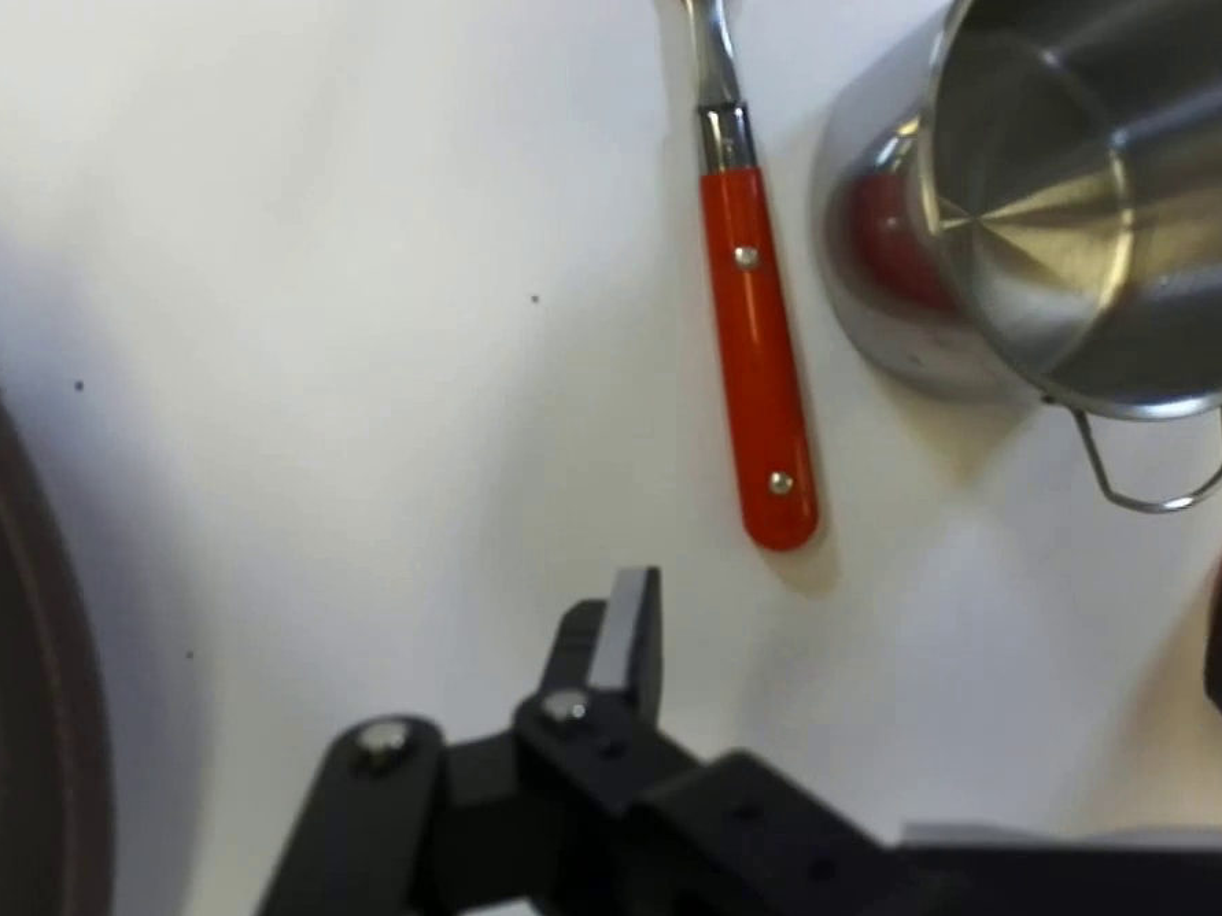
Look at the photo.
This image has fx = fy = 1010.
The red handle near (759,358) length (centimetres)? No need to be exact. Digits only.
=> 9
